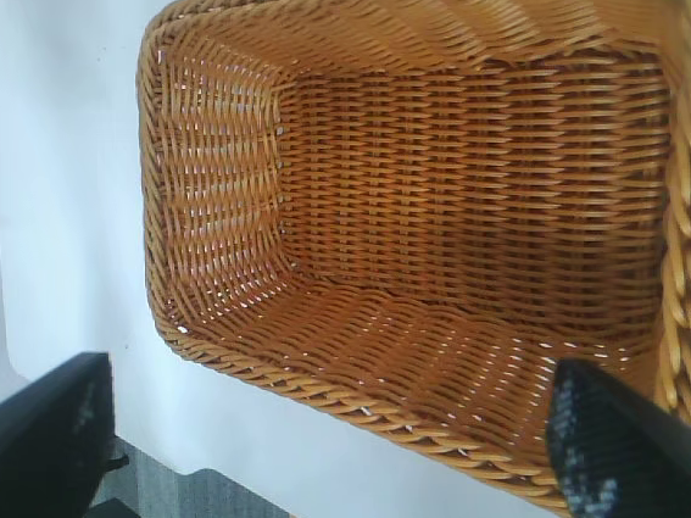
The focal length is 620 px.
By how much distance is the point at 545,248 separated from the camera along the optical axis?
0.281 m

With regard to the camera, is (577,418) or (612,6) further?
(612,6)

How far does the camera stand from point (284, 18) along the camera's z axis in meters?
0.272

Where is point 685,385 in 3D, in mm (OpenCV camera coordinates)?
(96, 36, 181)

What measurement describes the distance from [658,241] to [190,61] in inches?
9.53

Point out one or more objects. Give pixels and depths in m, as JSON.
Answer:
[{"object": "basket", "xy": [222, 177], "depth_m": 0.363}]

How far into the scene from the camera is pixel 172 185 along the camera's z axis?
0.346 m

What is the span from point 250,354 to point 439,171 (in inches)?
5.22

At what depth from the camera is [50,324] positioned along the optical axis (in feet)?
1.957

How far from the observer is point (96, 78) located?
0.503 m

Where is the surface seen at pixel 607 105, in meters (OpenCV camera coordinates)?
(0.108, -0.063, 0.259)

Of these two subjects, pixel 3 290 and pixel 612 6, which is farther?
pixel 3 290

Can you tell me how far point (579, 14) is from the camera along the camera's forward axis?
234mm

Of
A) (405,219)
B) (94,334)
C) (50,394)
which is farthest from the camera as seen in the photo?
(94,334)

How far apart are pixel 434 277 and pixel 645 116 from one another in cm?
12.0

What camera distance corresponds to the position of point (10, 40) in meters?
0.592

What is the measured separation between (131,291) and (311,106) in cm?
24.2

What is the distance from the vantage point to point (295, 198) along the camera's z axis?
374mm
